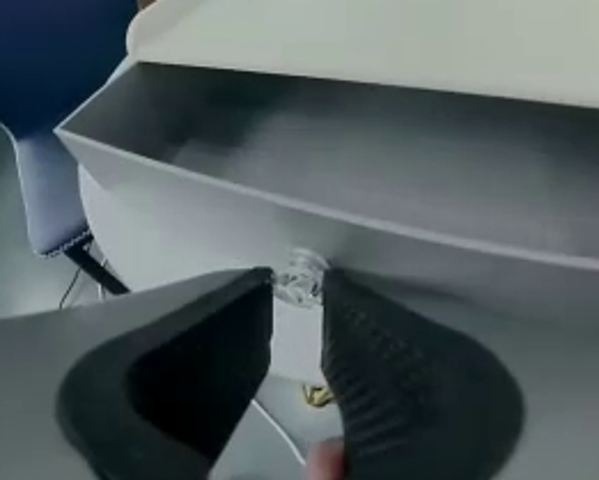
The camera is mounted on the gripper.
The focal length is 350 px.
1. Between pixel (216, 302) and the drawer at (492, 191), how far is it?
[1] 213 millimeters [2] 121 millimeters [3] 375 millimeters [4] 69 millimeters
[2] 121 millimeters
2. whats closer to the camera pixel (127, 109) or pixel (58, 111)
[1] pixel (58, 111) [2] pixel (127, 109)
[2] pixel (127, 109)
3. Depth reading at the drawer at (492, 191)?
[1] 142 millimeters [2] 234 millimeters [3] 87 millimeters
[1] 142 millimeters
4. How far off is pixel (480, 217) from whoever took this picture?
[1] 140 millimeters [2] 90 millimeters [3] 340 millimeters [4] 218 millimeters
[1] 140 millimeters
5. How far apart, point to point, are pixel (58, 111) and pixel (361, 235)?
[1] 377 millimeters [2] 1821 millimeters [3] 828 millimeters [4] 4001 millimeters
[3] 828 millimeters
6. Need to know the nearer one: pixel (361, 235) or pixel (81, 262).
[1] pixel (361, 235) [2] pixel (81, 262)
[1] pixel (361, 235)
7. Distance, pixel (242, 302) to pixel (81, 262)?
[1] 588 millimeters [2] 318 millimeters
[1] 588 millimeters
